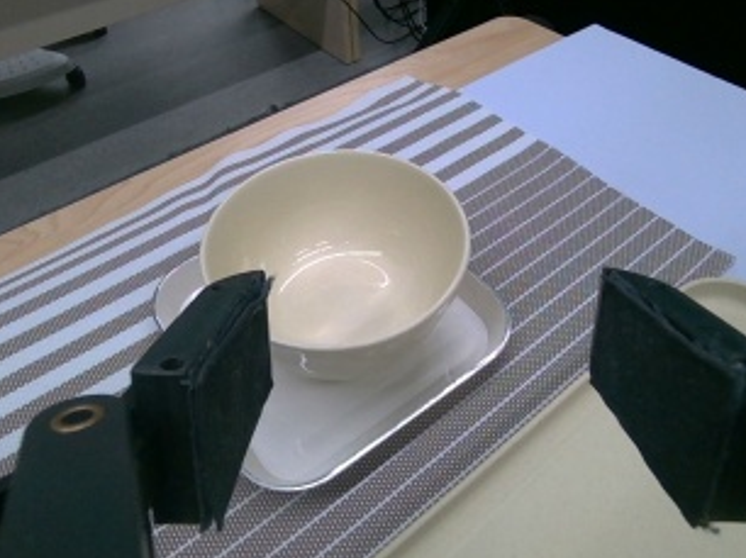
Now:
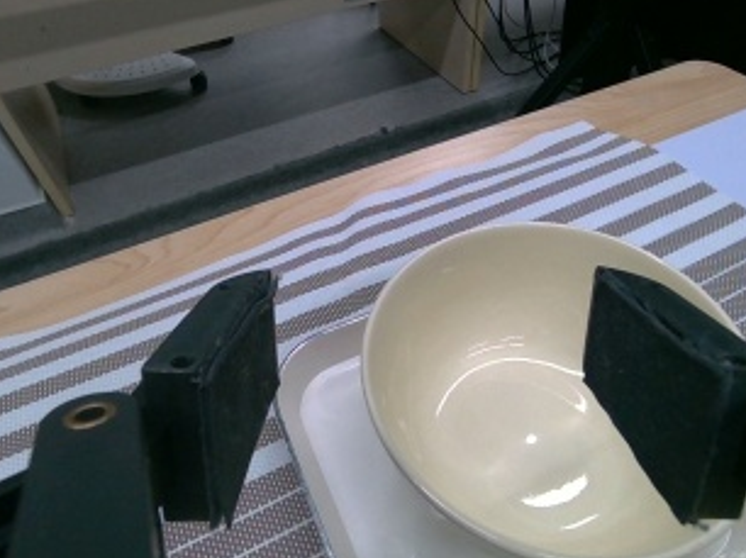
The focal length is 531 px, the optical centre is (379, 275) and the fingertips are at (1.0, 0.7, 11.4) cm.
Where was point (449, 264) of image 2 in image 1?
[269, 190]
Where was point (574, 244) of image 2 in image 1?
[365, 164]
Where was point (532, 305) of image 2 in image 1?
[340, 215]
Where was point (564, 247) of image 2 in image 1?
[359, 167]
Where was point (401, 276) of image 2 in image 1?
[229, 201]
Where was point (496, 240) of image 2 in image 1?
[303, 168]
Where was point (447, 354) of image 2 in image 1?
[279, 261]
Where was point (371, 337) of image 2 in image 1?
[208, 251]
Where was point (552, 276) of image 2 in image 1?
[351, 192]
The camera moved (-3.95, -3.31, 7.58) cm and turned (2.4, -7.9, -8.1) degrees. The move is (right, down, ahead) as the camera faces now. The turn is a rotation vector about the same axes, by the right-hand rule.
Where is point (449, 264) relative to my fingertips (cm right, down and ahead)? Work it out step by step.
In image 1: (269, 190)
Lens distortion: small
Corrected for the turn = (269, 190) rotated by (-2.4, 7.9, 8.1) degrees = (355, 205)
Disparity in x = 355 - 449 = -94 px
Pixels from centre = 355 - 379 = -24 px
Depth = (focal length × move right - pixels from centre × move ahead) / disparity = (531 × (-3.95) - (-24) × 7.58) / (-94) = (-2097.45 - (-181.92)) / (-94) = -1915.53 / (-94) = 20.4 cm
Right of the camera = (x - centre x) × depth / focal length = (449 - 379) × 20.4 / 531 = 2.7 cm
Down from the camera = (y - centre y) × depth / focal length = (264 - 275) × 20.4 / 531 = -0.4 cm
Offset = (right, down, depth) - fingertips = (2.7, -0.4, 20.4) - (1.0, 0.7, 11.4) = (1.7, -1.1, 9.0) cm
Would closing now pinch that exact spot? no
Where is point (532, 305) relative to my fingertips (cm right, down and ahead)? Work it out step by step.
In image 1: (340, 215)
Lens distortion: small
Corrected for the turn = (340, 215) rotated by (-2.4, 7.9, 8.1) degrees = (420, 238)
Disparity in x = 420 - 532 = -112 px
Pixels from centre = 420 - 379 = 41 px
Depth = (focal length × move right - pixels from centre × move ahead) / disparity = (531 × (-3.95) - 41 × 7.58) / (-112) = (-2097.45 - 310.78) / (-112) = -2408.23 / (-112) = 21.5 cm
Right of the camera = (x - centre x) × depth / focal length = (532 - 379) × 21.5 / 531 = 6.2 cm
Down from the camera = (y - centre y) × depth / focal length = (305 - 275) × 21.5 / 531 = 1.2 cm
Offset = (right, down, depth) - fingertips = (6.2, 1.2, 21.5) - (1.0, 0.7, 11.4) = (5.2, 0.5, 10.1) cm
Would closing now pinch that exact spot? no
